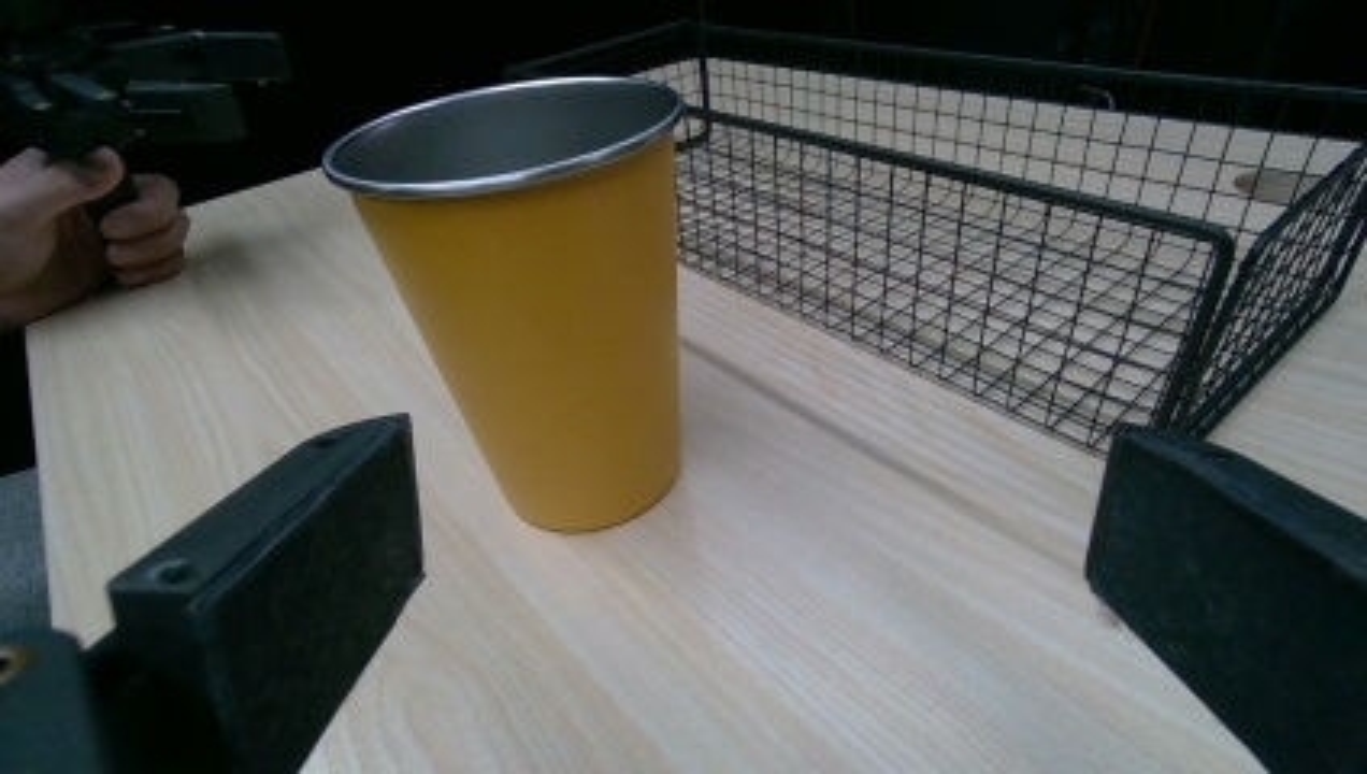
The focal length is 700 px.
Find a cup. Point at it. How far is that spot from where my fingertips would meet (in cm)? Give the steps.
Where the fingertips would meet: pixel (737, 440), depth ≈ 11.2 cm
Cup: pixel (540, 298), depth ≈ 15.4 cm
Forward = object depth - fingertip depth = 15.4 - 11.2 = 4.2 cm
Right of the fingertips ≈ -4.0 cm
Down from the fingertips ≈ -2.8 cm
Distance = sqrt(forward^2 + right^2 + down^2) = sqrt(4.2^2 + (-4.0)^2 + (-2.8)^2) = 6.4 cm
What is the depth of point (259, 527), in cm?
6.3
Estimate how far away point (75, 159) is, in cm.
31.9
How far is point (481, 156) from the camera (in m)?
0.205
